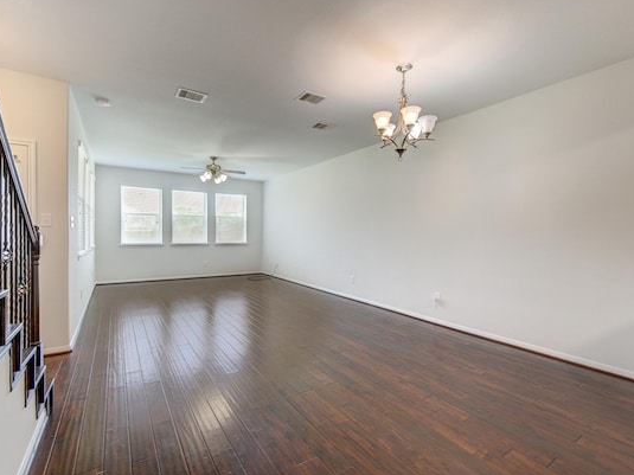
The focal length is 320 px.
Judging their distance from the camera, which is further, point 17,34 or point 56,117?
point 56,117

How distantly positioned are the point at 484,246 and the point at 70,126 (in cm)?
484

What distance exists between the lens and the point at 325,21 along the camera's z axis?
90.4 inches

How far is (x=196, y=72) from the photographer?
3.01 meters

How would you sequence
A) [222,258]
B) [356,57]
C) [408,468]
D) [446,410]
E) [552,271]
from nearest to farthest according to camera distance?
1. [408,468]
2. [446,410]
3. [356,57]
4. [552,271]
5. [222,258]

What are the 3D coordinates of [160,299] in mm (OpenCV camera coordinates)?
(-2842, 1116, 5732)

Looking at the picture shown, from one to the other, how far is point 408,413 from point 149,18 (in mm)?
3365

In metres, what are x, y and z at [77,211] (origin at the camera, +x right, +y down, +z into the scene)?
(-2.93, -0.32, 3.85)

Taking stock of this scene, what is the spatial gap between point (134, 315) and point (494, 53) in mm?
5329

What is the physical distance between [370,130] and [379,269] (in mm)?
2226

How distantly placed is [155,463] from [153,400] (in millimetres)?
701

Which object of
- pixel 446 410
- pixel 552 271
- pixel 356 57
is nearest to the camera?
pixel 446 410

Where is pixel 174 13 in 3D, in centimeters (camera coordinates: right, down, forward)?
(-100, -158, 222)

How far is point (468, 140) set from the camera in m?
4.01

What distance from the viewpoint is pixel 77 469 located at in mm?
1659

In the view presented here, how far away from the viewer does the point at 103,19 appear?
2.28 meters

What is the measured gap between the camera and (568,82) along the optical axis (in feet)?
10.3

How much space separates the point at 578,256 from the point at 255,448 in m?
3.36

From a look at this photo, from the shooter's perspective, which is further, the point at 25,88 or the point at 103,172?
the point at 103,172

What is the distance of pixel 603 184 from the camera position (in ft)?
9.70

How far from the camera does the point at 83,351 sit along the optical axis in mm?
3236

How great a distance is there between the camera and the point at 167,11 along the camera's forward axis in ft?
7.19
